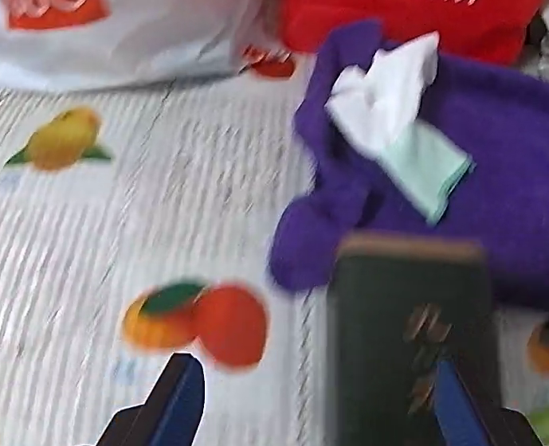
> Looking at this photo, what's the depth of the table near column 25, row 244?
1: 6.7 cm
2: 14.1 cm
3: 29.4 cm
3
> The dark green box near column 411, row 364 further away than pixel column 426, row 172?
1: Yes
2: No
2
> Relative to the camera, is pixel column 298, row 154 farther off than pixel column 91, row 307?
1: Yes
2: No
1
> I need to know which is nearer the camera, pixel column 339, row 181 or pixel column 233, row 80.
1: pixel column 233, row 80
2: pixel column 339, row 181
2
